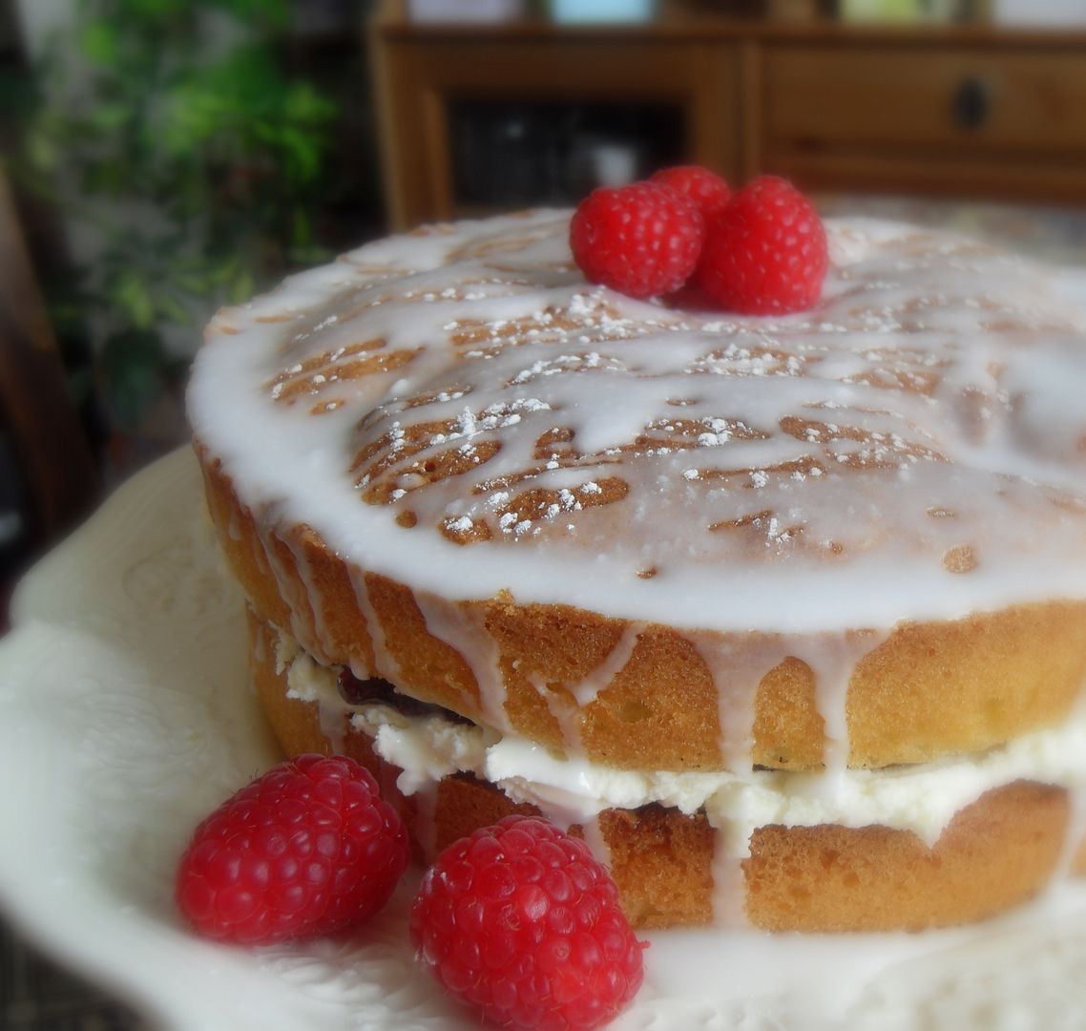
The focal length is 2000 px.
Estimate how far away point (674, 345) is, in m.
0.26
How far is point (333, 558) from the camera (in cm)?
22.8
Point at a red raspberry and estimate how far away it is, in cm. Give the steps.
Pixel: (526, 929)
Endpoints: (434, 864), (628, 1000)
Size in the image = √((628 − 434)² + (1000 − 864)²) = 237 px
Physical size ≈ 2.4 cm
Depth = focal length × physical size ÷ size in the image = 2000 × 2.4 ÷ 237 = 20.3 cm
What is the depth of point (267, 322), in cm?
29.9
